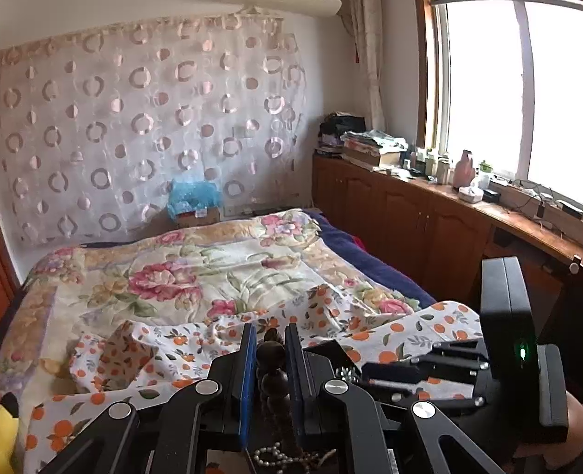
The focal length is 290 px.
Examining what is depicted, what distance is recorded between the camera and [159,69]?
1488 millimetres

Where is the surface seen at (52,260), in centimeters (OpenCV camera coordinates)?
(-105.9, 7.7, 93.2)

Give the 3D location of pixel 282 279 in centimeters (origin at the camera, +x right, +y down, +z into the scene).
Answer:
(-3.2, 14.9, 100.3)

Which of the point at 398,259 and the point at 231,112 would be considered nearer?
the point at 398,259

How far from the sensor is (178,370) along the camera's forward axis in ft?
1.676

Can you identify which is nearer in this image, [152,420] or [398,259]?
[152,420]

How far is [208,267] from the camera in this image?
1057mm

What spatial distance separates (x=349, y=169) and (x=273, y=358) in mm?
1927

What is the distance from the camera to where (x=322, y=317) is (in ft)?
2.289

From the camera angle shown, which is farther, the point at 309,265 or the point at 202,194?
the point at 202,194

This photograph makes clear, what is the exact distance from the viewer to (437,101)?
1.668 metres

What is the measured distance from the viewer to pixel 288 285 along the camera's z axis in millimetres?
968

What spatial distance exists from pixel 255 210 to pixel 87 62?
5.487 feet

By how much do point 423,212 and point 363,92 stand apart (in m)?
1.146

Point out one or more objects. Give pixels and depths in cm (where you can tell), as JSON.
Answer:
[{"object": "floral quilt", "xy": [188, 270], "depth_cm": 103.6}, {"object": "cluttered wooden cabinet", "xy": [432, 220], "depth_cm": 138.8}, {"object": "brown wooden bead bracelet", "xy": [271, 377]}]

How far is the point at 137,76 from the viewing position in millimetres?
1434

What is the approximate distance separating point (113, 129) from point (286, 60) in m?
1.316

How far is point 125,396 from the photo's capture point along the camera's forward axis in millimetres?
247
